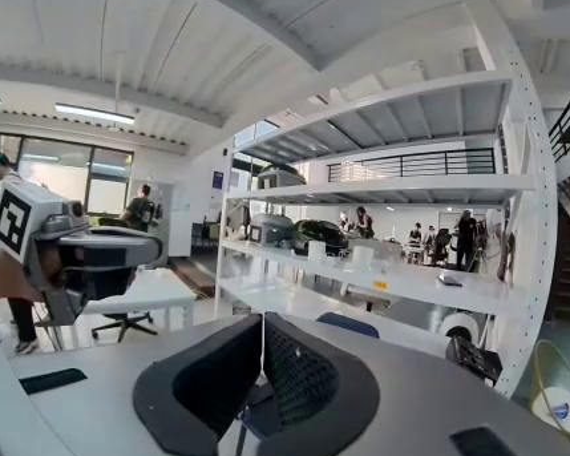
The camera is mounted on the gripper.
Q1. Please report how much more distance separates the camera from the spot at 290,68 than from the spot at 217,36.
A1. 0.49 meters

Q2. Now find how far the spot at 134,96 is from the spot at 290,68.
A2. 2.15 meters

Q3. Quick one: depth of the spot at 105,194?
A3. 3.45 meters

